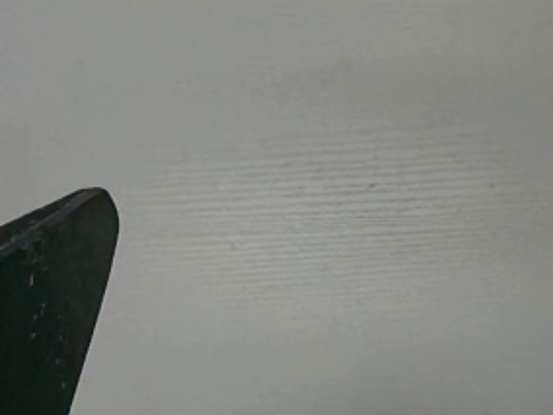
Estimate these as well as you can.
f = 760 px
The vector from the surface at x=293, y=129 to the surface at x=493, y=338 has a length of 142 mm.
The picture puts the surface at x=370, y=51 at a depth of 389 mm.
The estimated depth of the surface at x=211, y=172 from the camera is 390 mm.
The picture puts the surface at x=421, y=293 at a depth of 369 mm.
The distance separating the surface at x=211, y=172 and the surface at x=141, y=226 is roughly 43 mm.
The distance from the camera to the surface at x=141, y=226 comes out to 391 mm.
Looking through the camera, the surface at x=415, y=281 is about 370 mm away.
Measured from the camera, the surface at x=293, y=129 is 388 mm away.
